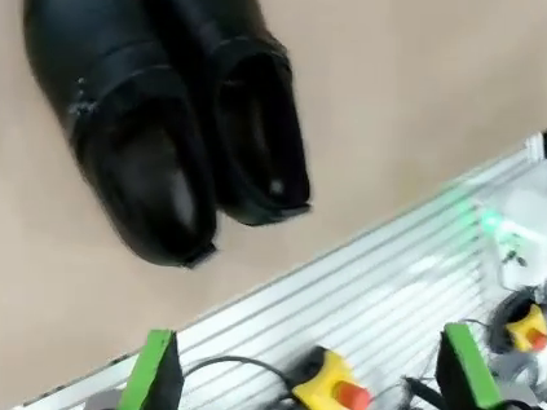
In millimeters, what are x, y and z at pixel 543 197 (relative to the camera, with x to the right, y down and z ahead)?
(476, -14, 734)

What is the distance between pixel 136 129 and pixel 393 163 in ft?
0.956

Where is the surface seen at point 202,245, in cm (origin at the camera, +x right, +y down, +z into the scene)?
(-4.3, 2.4, 28.1)

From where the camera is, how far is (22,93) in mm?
298

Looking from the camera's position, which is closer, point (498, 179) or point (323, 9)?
point (323, 9)

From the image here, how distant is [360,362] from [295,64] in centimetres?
48.8

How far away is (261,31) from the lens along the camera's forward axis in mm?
287

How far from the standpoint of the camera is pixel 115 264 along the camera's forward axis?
35.5cm

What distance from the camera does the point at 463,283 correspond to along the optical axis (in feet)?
2.562

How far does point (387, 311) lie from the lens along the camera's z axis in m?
0.702

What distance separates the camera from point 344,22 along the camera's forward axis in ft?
1.354

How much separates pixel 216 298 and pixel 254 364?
0.237 meters

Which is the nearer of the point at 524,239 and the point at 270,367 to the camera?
the point at 270,367

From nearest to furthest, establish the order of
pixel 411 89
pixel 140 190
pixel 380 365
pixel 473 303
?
pixel 140 190 < pixel 411 89 < pixel 380 365 < pixel 473 303

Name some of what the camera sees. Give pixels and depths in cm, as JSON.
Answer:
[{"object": "emergency stop button", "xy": [332, 387], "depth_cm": 58.8}]

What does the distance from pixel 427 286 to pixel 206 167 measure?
1.848ft

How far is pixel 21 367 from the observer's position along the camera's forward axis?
12.98 inches

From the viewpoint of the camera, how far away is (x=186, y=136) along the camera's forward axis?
27.4 centimetres
